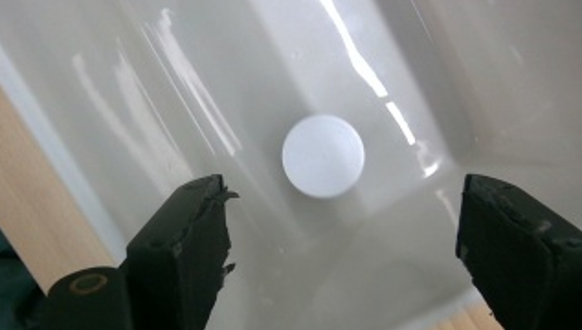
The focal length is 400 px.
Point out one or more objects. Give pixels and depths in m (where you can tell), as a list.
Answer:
- round white cap (322, 156): 0.238 m
- bin floor (564, 99)

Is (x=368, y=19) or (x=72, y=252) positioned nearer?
(x=368, y=19)

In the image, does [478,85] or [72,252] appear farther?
[72,252]

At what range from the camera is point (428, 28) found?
236mm

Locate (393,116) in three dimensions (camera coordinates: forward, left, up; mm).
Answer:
(242, -63, 30)

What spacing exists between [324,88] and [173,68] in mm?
91

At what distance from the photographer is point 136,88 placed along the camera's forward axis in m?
0.240

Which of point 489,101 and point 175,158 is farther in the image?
point 175,158

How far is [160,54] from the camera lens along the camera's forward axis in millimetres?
244

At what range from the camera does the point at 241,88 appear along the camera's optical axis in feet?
0.803

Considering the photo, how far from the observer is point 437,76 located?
23.8 centimetres

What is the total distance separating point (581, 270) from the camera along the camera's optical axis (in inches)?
2.52

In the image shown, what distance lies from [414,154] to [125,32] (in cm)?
18.7

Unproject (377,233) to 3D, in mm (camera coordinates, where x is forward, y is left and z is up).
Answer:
(228, -50, -40)

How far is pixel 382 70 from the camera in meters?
0.239

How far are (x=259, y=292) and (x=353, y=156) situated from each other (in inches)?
3.78

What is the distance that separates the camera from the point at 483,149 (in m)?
0.233

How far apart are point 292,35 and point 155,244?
0.635 feet
